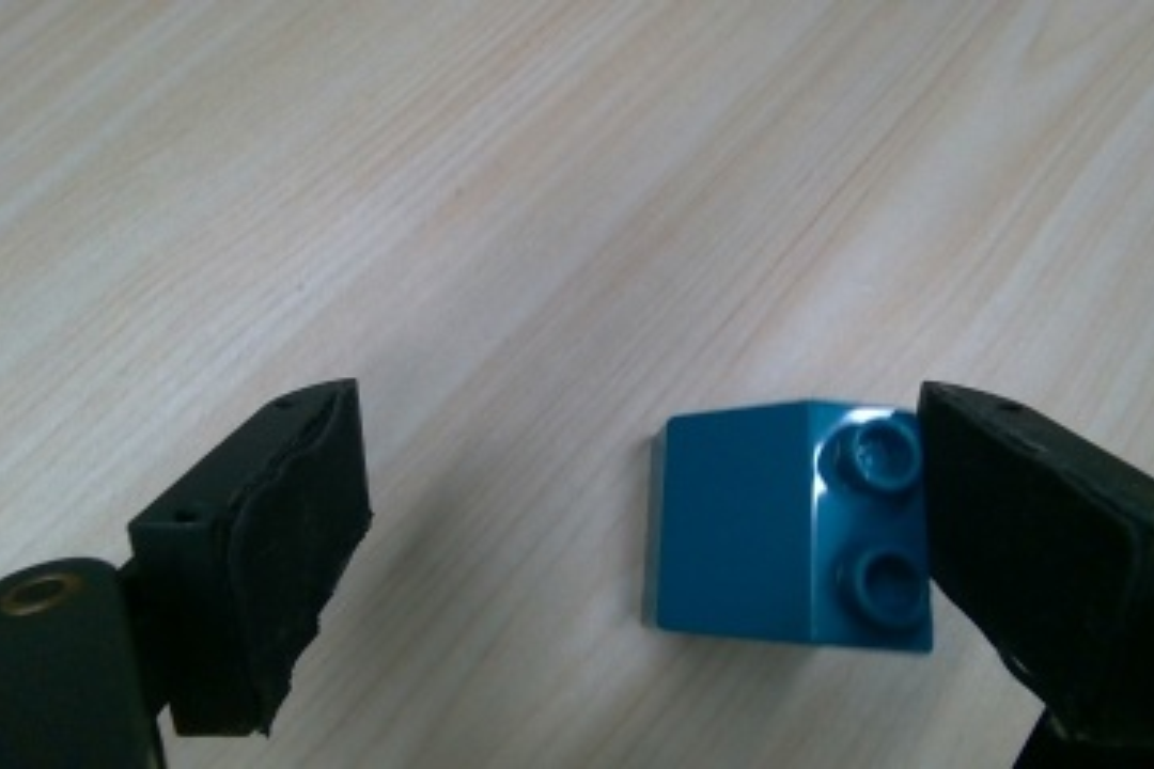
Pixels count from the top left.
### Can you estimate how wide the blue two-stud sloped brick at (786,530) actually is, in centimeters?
3.7 centimeters

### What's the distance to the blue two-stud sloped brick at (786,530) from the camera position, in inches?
3.6 inches

